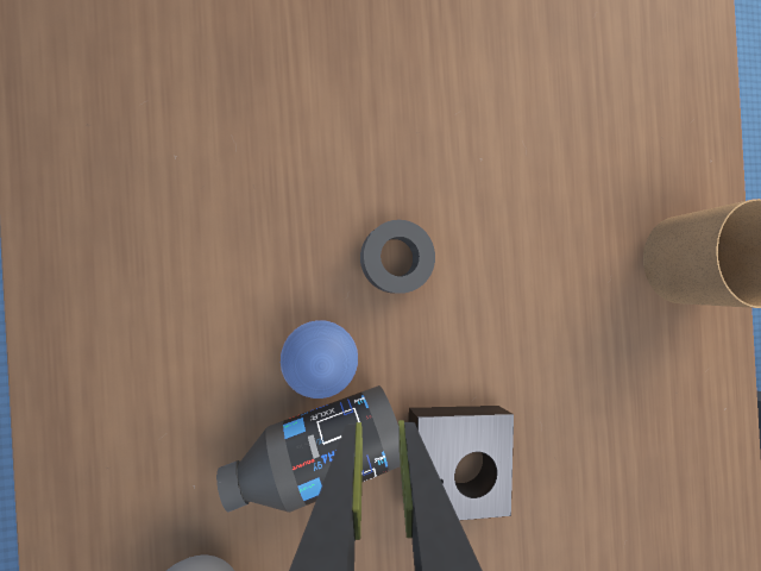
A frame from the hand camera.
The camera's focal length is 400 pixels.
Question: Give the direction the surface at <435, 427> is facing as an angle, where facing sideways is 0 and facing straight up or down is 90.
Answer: 90 degrees

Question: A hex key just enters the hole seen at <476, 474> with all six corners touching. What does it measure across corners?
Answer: 3.8 centimeters

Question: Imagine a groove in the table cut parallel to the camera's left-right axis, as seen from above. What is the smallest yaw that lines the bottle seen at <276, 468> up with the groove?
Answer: 17 degrees

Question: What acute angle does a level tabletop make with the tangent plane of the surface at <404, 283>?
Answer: 0 degrees

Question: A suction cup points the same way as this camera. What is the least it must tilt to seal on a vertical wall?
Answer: 78 degrees

